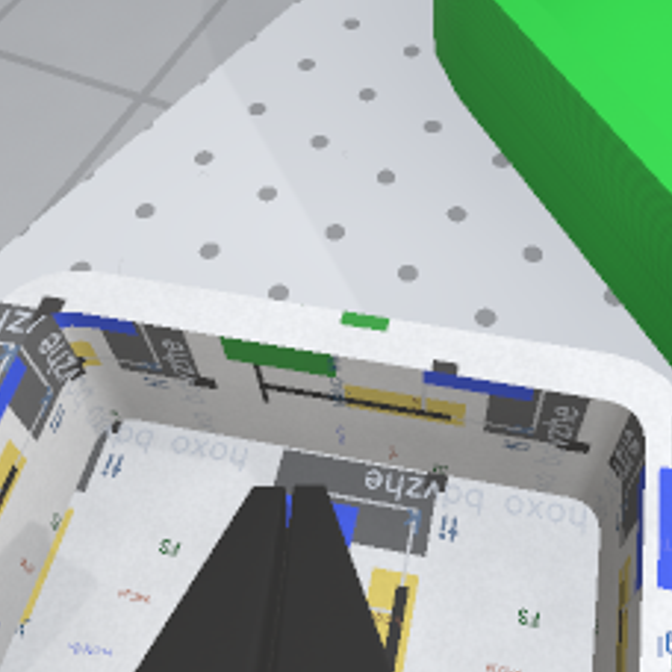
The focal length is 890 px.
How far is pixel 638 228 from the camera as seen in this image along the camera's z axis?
0.149 meters

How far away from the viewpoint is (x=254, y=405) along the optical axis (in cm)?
14.2

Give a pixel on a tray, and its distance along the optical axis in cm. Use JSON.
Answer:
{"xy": [78, 561], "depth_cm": 14.7}

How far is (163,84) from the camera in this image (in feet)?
0.675

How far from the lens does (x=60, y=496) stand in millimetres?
148

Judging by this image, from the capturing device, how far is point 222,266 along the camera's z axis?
177mm

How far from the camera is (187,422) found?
0.155 m

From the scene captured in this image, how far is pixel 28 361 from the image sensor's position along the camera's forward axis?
12.9 centimetres
